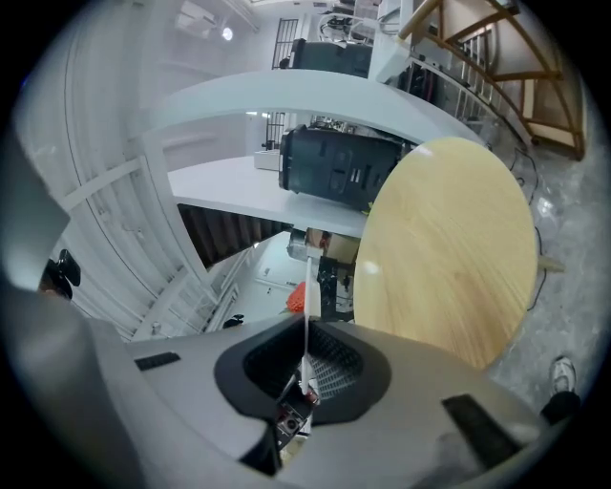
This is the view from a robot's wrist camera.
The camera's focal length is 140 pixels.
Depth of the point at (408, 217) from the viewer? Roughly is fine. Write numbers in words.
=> twelve inches
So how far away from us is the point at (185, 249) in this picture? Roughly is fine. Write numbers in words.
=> sixty-three inches
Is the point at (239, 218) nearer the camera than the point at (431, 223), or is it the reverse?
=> the point at (431, 223)
